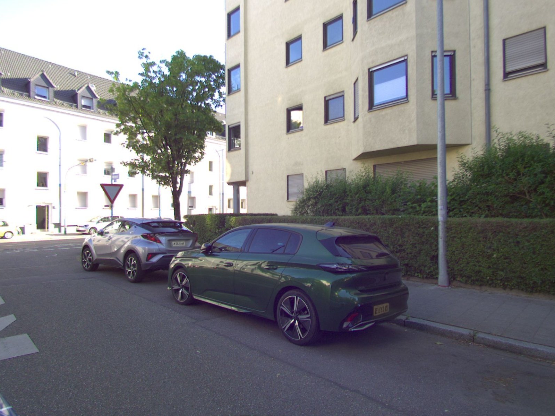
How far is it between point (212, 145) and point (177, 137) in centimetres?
2488

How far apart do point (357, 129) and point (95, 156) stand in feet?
93.8

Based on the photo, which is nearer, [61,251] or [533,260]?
[533,260]

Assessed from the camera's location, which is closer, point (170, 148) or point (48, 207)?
point (170, 148)

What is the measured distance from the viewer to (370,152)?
35.0 feet

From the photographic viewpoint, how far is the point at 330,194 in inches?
437

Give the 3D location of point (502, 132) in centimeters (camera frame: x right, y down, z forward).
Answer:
(564, -186, 919)

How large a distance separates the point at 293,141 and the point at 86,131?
25.8 metres

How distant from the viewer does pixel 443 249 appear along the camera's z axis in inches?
280

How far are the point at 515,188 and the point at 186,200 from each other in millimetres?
36447

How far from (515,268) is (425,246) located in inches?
60.6

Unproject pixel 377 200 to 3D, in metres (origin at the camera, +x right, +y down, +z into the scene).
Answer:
(2.66, -0.19, 9.52)

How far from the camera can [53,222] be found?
28752 millimetres

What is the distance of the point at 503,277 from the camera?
6.45m

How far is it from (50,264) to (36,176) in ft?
71.1

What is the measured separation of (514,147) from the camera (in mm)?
7439

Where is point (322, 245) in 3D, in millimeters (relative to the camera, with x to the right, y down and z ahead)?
(531, 445, 4216)

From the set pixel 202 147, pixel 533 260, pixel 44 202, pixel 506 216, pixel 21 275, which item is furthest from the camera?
pixel 44 202

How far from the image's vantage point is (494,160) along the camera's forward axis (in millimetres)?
7604

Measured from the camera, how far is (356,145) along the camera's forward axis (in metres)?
11.6

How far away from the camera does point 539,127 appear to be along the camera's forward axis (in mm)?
8687

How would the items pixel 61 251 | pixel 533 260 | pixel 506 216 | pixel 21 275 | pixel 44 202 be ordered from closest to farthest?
pixel 533 260 → pixel 506 216 → pixel 21 275 → pixel 61 251 → pixel 44 202
